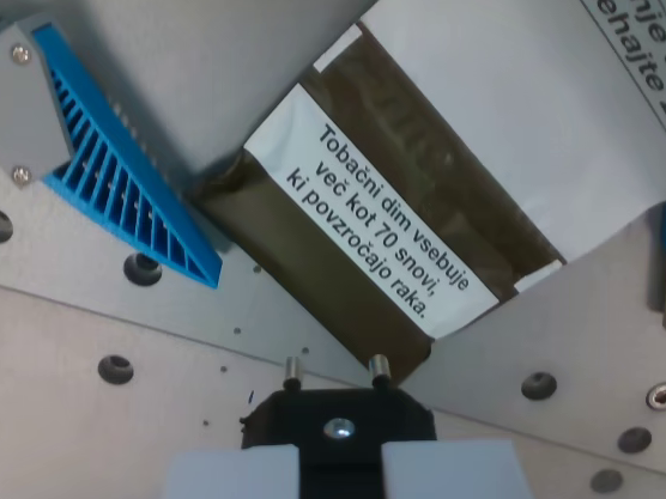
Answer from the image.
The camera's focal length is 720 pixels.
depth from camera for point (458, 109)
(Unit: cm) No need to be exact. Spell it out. Thirty-one centimetres.
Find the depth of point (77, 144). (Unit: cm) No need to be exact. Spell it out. Twenty-nine centimetres.
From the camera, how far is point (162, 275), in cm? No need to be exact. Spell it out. Thirty-five centimetres.
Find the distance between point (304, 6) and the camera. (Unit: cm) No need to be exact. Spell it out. Thirty centimetres.
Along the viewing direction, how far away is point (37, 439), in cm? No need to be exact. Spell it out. Thirty-eight centimetres.
